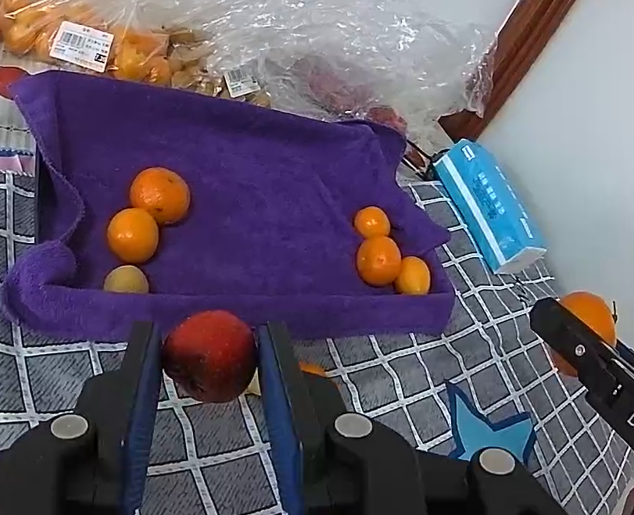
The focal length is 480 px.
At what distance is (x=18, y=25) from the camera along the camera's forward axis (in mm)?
337

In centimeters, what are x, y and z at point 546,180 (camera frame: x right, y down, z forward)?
(38.1, -11.2, 71.4)

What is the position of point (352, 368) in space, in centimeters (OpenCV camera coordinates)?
(2.7, 8.0, 34.4)

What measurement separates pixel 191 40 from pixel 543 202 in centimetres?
58.8

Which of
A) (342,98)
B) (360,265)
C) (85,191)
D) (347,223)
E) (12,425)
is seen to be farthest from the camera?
(342,98)

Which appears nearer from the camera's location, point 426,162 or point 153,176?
point 153,176

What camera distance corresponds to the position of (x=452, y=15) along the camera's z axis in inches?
25.40

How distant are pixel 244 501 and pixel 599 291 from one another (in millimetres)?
626

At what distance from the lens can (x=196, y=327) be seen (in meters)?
0.119

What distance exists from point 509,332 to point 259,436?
0.305m

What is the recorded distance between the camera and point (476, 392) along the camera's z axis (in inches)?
15.60

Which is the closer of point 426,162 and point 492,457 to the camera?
point 492,457

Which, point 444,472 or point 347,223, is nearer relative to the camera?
point 444,472

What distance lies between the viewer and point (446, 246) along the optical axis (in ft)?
1.668

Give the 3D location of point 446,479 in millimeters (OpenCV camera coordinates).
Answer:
(25, 39, 78)

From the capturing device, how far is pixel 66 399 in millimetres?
221

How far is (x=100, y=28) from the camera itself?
14.33 inches

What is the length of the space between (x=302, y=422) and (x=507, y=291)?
0.489 m

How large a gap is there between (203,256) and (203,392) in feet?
0.708

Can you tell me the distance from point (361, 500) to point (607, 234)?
2.355ft

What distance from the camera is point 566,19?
2.115 ft

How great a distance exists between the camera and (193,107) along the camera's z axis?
388 mm

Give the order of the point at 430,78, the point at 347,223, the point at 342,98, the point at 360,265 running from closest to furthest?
1. the point at 360,265
2. the point at 347,223
3. the point at 342,98
4. the point at 430,78
